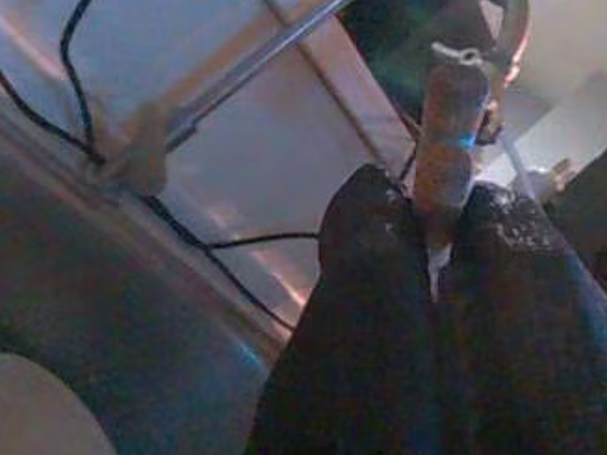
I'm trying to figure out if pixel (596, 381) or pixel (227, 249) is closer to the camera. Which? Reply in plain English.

I'd say pixel (596, 381).

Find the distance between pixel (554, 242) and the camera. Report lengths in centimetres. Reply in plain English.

Around 8 cm.

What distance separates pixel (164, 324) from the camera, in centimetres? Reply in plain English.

I'd say 61 cm.

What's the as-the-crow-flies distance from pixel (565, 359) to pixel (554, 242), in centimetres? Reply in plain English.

I get 2 cm.

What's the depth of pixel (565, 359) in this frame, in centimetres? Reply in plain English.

It's 6 cm away.

